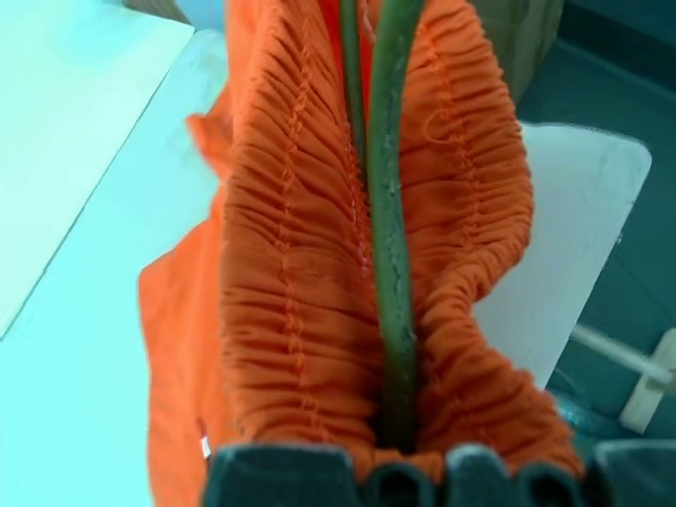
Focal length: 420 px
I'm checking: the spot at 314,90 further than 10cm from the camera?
Yes.
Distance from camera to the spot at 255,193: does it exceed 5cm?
Yes.
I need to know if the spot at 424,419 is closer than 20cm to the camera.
Yes.
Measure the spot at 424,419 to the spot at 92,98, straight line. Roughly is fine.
57cm.
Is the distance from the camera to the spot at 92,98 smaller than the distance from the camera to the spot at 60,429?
No.
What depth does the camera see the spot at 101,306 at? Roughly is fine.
39cm.
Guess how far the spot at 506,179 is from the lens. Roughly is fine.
13cm.
